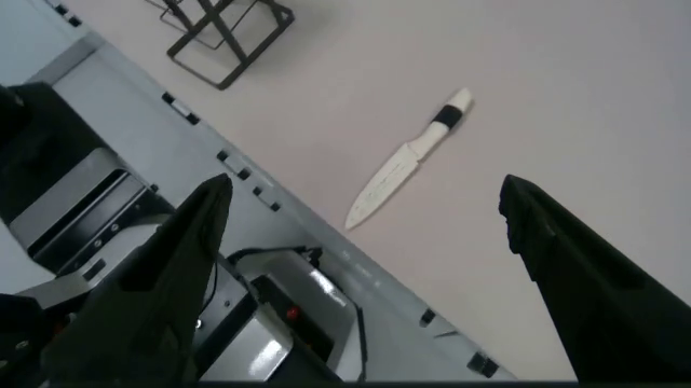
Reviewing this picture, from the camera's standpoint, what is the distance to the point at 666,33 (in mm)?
360

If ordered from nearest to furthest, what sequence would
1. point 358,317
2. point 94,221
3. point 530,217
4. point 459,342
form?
point 530,217, point 459,342, point 94,221, point 358,317

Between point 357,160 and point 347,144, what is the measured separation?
0.075ft

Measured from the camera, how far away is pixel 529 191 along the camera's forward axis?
108 mm

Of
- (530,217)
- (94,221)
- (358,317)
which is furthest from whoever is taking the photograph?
(358,317)

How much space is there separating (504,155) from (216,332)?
1.083ft

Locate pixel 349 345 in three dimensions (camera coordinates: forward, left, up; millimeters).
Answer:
(875, -12, -378)

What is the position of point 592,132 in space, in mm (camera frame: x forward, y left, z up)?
(344, -242, 59)

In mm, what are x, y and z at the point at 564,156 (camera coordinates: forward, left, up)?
(342, -213, 35)

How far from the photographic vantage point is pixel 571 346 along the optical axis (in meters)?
0.09

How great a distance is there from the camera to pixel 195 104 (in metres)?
0.46

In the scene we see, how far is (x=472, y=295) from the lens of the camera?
31.8cm

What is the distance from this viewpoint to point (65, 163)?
419 millimetres

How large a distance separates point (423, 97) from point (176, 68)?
0.34 meters

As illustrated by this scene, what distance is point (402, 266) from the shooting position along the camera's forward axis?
1.106 ft

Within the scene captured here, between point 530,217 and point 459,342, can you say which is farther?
point 459,342

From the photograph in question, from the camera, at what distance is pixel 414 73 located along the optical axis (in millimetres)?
407

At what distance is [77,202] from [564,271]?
487 millimetres

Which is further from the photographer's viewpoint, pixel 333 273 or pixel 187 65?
pixel 333 273

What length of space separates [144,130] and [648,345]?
1646 mm

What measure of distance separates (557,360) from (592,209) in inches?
5.38

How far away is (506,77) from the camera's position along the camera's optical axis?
1.249ft

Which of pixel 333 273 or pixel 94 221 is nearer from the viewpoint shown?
pixel 94 221
